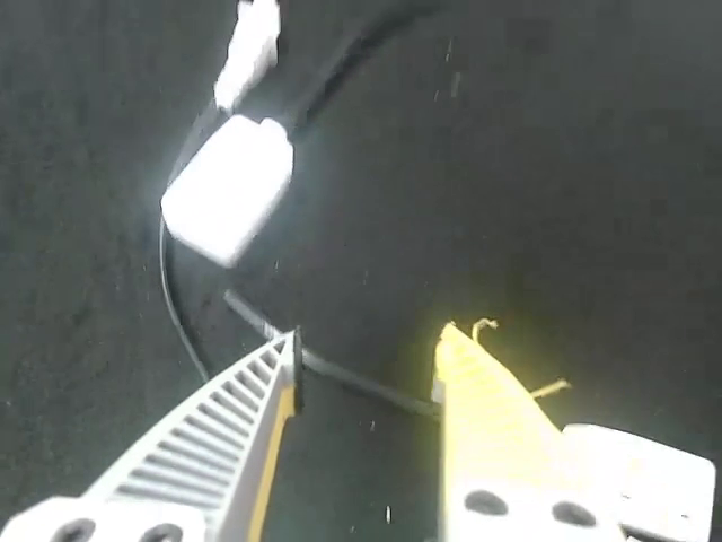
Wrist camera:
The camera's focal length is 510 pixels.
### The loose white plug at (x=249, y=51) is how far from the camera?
Roughly 211 mm

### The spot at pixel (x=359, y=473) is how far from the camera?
Roughly 181 mm

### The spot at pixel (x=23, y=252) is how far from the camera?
Roughly 187 mm

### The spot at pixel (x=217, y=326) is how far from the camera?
Roughly 189 mm

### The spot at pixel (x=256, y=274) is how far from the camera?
Roughly 197 mm

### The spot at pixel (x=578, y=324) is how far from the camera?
Roughly 209 mm

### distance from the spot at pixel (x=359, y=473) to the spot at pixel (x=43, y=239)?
Roughly 143 mm

